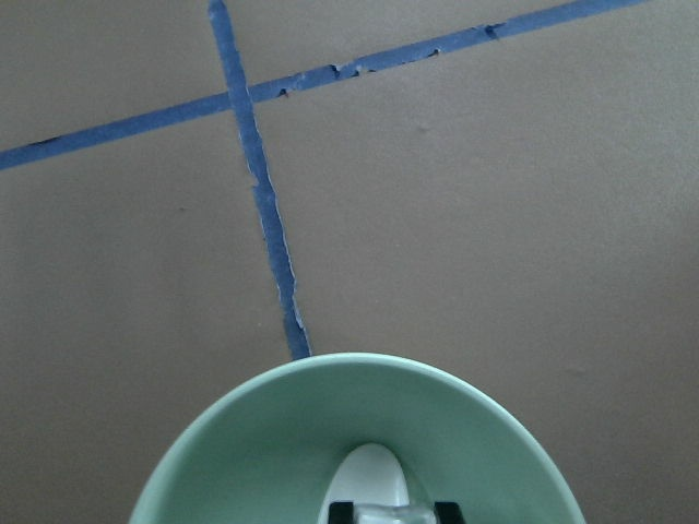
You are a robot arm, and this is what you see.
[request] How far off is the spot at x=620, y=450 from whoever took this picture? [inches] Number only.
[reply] 7.9
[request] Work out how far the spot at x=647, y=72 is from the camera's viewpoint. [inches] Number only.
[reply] 9.5
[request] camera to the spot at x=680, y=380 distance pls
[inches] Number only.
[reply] 8.1
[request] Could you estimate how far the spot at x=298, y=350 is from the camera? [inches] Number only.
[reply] 8.5
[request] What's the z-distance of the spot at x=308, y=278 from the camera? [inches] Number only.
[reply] 8.7
